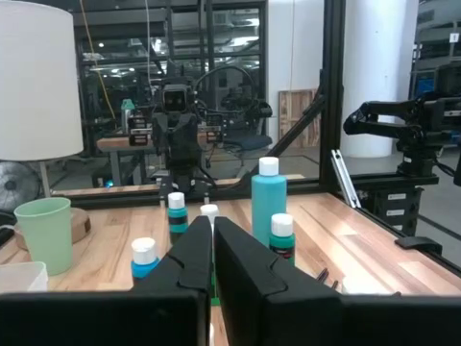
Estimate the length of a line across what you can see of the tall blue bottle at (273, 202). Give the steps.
Real size ≈ 4.7 cm
Edges: (252, 202), (285, 202)
Apparent size = 285 − 252 = 33 px
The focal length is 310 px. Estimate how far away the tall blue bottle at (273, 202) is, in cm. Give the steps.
Distance from the camera = focal length × real size ÷ apparent size = 310 × 4.7 ÷ 33 = 44.2 cm
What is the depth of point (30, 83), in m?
0.509
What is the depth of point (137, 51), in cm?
459.0
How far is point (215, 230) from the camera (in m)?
0.092
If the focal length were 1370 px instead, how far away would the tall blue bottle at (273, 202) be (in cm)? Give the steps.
Distance from the camera = focal length × real size ÷ apparent size = 1370 × 4.7 ÷ 33 = 195.1 cm
